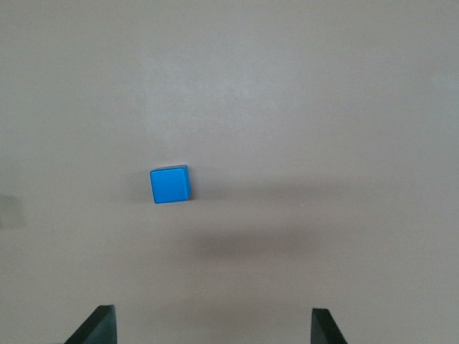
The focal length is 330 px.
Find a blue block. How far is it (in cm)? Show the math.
Position in the image: (170, 182)
Edges: (152, 186), (189, 182)
Apparent span = √((189 - 152)² + (186 - 182)²) = 37 px
Physical span ≈ 5.4 cm
Distance = focal length × physical span / apparent span = 330 × 5.4 / 37 = 48.2 cm
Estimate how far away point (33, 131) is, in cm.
51.6
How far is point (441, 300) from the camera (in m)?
0.586
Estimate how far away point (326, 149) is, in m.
0.533
